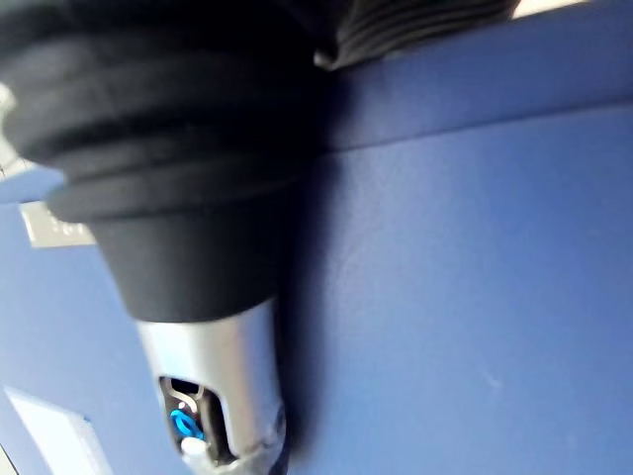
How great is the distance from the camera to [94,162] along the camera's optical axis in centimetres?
7.3

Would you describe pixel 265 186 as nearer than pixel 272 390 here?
Yes

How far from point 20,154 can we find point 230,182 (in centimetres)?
5.8

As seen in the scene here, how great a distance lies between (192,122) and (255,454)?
11.5 cm

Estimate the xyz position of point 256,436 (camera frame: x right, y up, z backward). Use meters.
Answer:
(-0.019, -0.067, -0.107)

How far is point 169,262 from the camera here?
0.079 meters

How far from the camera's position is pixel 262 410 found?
10.4cm

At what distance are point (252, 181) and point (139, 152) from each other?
27mm

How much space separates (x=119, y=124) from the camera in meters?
0.068

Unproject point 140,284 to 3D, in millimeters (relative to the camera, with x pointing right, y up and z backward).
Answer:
(-47, -10, -83)

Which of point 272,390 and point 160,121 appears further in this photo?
point 272,390

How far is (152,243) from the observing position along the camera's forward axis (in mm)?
77

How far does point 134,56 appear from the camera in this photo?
6.5cm

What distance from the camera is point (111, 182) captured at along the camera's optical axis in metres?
0.074

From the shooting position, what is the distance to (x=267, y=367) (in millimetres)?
101

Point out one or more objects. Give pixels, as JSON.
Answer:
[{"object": "blue folder", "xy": [466, 298]}]
